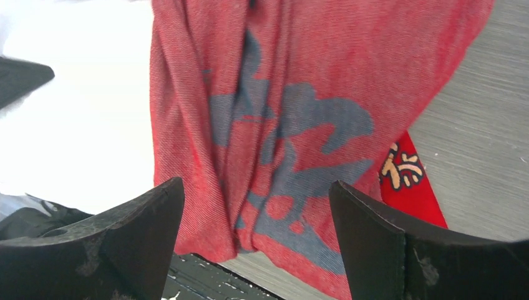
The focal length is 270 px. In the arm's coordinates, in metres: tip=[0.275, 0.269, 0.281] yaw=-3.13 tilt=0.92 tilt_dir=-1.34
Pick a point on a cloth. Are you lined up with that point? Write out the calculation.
Cloth: pixel (294, 82)
Where the gripper would land if lowered vertically: (280, 177)
Error right in the picture ≈ 0.012 m
Error up in the picture ≈ 0.074 m
Picture right, in the arm's axes = (cos(yaw), sin(yaw)) = (cos(-3.13), sin(-3.13)) = (-1.000, -0.012)
Picture up, in the arm's axes = (-sin(yaw), cos(yaw)) = (0.012, -1.000)
Move = error right × picture right + error up × picture up = 0.012 × (-1.000, -0.012) + 0.074 × (0.012, -1.000) = (-0.011, -0.074) m
Goal = tip + move = (0.275, 0.269) + (-0.011, -0.074) = (0.264, 0.195) m
Distance to move = √((-0.011)² + (-0.074)²) = 0.075 m
Lined up (within 0.02 m)? 0.075 ≥ 0.02, so no
